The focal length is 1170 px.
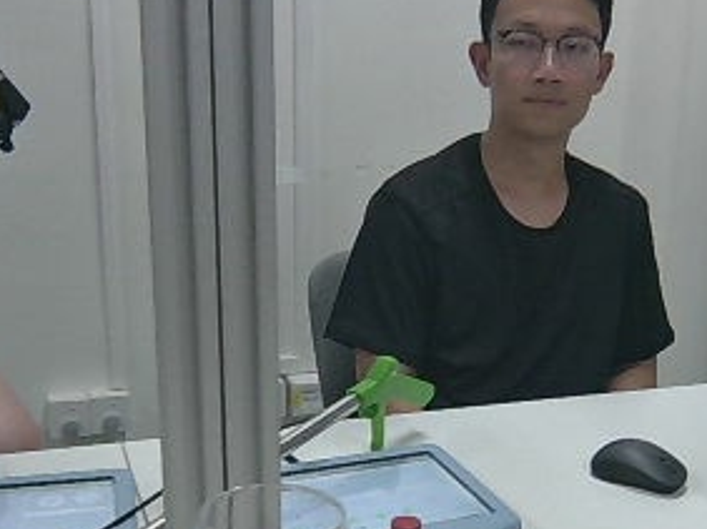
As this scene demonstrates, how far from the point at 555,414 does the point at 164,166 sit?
0.99m

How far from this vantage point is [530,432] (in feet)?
4.64

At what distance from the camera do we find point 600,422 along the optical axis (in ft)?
4.76

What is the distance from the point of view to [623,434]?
1417 millimetres

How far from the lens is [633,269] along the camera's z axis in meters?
1.77

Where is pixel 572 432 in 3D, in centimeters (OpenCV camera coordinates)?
(27.1, 20.7, 141.8)

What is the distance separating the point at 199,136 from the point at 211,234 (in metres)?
0.05

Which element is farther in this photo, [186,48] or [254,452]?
[254,452]

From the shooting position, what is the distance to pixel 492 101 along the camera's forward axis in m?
1.68

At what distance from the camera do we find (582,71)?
163.8 cm

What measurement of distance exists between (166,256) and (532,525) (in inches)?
26.98

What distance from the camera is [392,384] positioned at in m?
1.33

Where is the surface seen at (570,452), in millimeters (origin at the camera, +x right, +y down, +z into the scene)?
(256, 222, 1354)

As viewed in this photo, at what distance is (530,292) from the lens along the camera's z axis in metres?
1.69

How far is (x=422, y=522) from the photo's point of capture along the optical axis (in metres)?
1.10

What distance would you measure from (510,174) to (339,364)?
0.37 meters

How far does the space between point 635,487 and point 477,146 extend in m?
0.65

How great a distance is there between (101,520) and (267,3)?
66.9 centimetres

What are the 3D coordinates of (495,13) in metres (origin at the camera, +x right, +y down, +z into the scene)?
(0.198, -0.347, 1.654)
